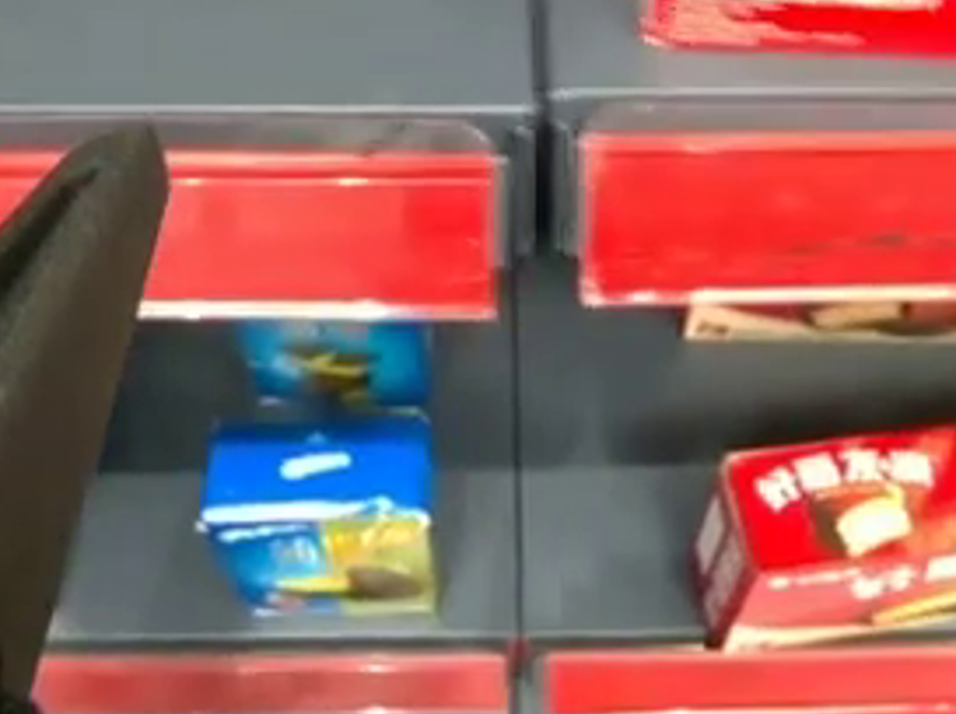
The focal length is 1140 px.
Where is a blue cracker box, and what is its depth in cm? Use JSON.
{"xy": [320, 491], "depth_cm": 49.6}
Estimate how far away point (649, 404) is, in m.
0.661
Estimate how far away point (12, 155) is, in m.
0.250
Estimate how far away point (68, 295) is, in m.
0.096
